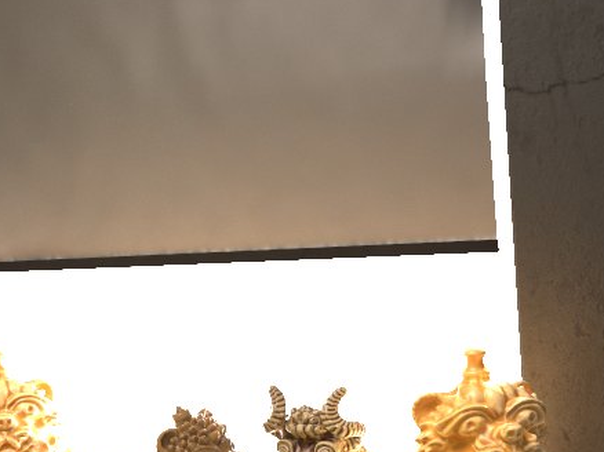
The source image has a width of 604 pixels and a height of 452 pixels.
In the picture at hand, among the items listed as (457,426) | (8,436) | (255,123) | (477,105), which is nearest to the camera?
(457,426)

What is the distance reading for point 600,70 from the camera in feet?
8.35

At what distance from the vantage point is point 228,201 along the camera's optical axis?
309cm

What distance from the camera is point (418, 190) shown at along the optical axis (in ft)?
9.58

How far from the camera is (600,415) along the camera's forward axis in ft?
8.53

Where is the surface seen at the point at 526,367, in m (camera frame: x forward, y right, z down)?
(2.64, 0.48, 0.30)

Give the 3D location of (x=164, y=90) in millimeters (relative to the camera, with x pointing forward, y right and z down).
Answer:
(3123, -353, -349)

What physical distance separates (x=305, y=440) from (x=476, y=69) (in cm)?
99

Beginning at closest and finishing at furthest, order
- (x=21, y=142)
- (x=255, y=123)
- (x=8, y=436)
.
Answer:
(x=8, y=436)
(x=255, y=123)
(x=21, y=142)

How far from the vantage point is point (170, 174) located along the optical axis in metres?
3.14

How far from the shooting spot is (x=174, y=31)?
3.11 metres

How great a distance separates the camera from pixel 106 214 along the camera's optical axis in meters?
3.22

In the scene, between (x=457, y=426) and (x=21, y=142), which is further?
(x=21, y=142)

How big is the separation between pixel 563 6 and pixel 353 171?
662 millimetres

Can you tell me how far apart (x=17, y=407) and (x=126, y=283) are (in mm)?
969

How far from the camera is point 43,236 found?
3.30m

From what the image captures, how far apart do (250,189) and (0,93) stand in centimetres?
78

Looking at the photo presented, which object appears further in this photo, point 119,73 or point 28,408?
point 119,73

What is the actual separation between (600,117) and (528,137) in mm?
148

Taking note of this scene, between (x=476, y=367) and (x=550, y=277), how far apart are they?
0.42 meters

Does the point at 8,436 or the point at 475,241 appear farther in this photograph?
the point at 475,241

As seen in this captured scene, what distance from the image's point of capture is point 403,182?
9.61ft

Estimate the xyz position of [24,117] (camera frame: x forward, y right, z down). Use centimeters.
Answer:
(327, -75, -29)
